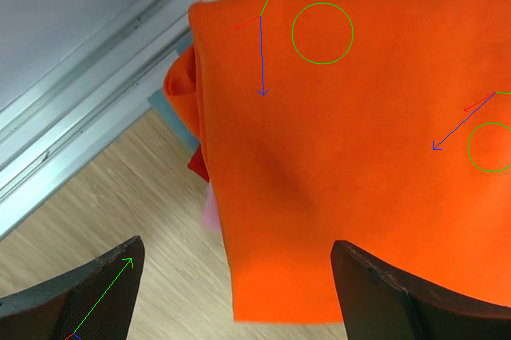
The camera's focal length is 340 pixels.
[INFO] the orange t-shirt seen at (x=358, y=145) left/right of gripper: Right.
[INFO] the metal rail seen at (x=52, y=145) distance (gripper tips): 214 millimetres.
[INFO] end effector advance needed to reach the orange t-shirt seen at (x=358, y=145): 59 millimetres.
